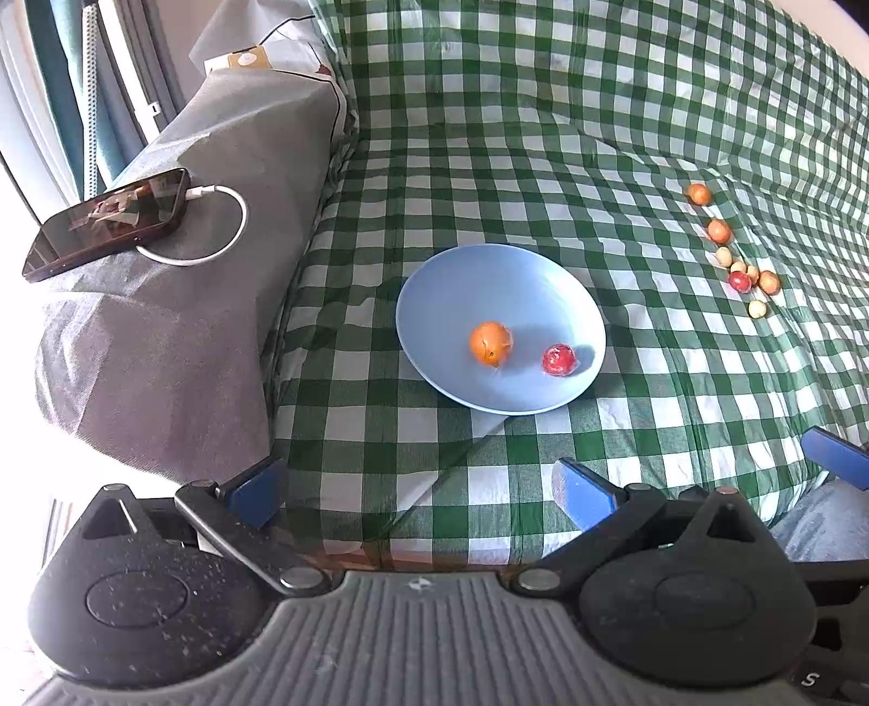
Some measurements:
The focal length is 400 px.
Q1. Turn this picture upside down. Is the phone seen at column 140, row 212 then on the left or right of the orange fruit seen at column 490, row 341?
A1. right

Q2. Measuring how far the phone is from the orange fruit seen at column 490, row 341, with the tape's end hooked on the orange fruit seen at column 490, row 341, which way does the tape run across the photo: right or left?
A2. left

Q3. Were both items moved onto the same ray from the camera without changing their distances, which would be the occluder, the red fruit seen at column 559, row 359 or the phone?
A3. the phone

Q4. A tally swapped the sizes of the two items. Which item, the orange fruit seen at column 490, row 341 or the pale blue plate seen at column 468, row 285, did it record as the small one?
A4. the pale blue plate

